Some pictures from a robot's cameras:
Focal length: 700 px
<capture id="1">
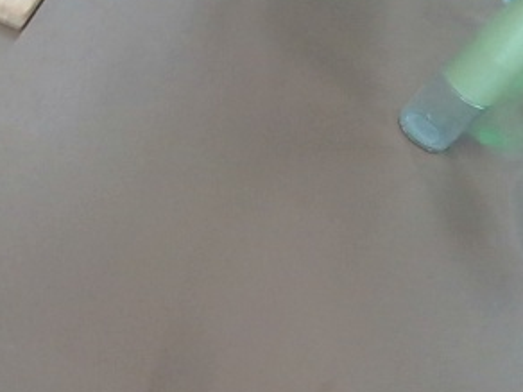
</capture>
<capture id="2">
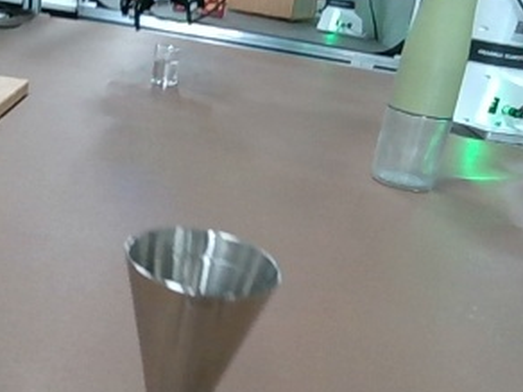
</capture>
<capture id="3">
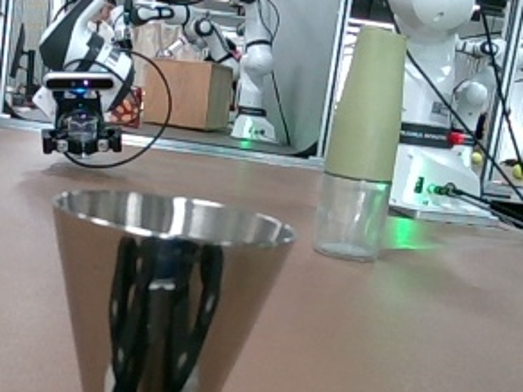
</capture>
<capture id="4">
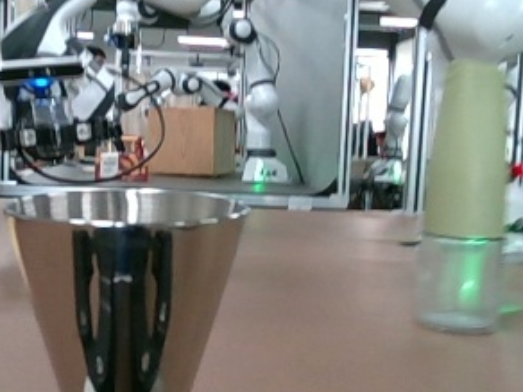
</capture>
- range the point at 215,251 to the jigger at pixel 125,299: 1.8 centimetres.
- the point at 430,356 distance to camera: 54.4 centimetres.
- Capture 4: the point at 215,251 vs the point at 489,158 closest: The point at 215,251.
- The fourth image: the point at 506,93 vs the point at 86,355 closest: The point at 86,355.
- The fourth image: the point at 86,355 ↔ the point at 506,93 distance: 58.7 centimetres.
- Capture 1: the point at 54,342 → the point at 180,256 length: 13.9 centimetres.
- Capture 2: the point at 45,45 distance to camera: 133.9 centimetres.
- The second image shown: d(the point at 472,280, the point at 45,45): 104.0 centimetres.
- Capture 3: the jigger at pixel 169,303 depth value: 10.7 centimetres.
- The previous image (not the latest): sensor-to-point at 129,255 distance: 10.5 centimetres.
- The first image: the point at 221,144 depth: 69.1 centimetres.
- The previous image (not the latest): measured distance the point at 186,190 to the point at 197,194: 3.9 centimetres.
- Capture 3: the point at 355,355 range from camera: 42.7 centimetres.
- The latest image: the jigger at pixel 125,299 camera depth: 11.2 centimetres.
